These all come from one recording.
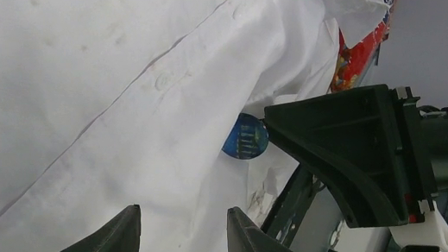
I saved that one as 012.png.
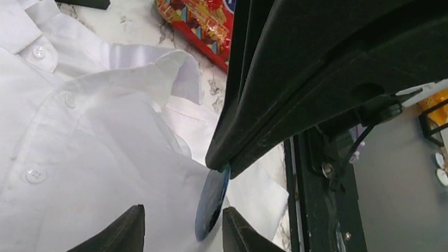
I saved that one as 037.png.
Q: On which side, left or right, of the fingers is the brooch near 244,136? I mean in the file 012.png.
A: Right.
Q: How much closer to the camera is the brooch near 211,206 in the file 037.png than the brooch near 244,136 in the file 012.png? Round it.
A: 0.12 m.
